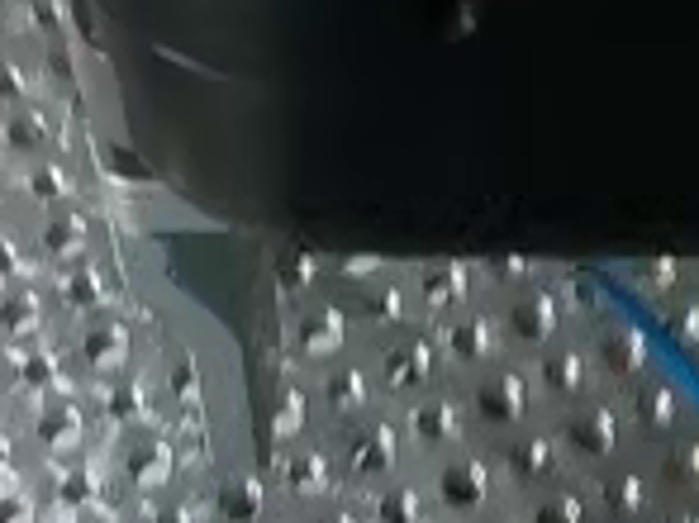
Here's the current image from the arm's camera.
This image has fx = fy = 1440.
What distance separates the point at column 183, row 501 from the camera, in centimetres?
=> 29.0 centimetres
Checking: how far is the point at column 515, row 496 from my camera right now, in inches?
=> 11.3 inches
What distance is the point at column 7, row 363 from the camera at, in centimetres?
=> 30.5 centimetres
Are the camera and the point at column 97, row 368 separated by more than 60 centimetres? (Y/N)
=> N
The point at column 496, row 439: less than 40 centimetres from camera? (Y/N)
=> Y
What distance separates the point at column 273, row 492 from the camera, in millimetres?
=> 289 millimetres
